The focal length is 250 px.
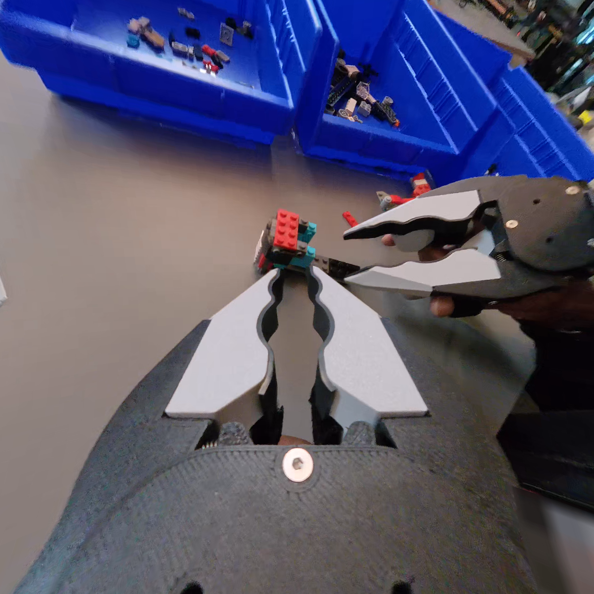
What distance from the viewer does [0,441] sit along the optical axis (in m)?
0.118

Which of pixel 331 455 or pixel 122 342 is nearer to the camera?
pixel 331 455

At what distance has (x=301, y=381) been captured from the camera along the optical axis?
0.597ft

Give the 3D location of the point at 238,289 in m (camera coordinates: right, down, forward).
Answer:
(-0.045, -0.006, 0.193)

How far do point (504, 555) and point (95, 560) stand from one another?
0.065m

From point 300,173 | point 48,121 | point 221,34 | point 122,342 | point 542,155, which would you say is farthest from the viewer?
point 542,155

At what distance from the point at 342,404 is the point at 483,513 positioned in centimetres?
3.3

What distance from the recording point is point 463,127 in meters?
0.308

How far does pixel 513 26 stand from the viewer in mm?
2536

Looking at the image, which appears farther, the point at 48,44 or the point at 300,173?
the point at 300,173

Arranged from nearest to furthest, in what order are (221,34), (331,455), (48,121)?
(331,455) < (48,121) < (221,34)

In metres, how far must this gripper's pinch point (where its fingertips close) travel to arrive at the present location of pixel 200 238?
0.095

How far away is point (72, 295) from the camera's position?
0.153m

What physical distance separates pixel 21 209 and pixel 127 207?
58mm

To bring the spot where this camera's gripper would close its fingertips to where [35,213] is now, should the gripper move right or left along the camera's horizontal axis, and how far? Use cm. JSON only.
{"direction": "left", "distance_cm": 17.2}

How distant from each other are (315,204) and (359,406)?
235mm

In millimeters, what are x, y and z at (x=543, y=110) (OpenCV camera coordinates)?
(401, -303, 405)

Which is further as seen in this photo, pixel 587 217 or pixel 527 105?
pixel 527 105

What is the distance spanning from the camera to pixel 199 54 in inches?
11.14

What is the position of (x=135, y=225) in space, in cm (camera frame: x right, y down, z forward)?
(-11.9, -5.3, 18.5)

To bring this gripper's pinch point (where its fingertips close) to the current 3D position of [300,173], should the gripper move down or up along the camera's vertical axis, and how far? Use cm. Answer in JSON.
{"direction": "up", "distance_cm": 12.0}

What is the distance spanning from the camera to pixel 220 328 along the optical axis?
91 mm

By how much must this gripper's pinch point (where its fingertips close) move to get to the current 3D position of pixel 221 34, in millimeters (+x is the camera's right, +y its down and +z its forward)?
(-94, -312, 159)

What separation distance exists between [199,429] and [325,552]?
36 mm

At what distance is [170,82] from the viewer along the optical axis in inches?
7.58

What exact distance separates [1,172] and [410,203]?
11.46 inches

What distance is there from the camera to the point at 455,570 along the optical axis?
38 millimetres
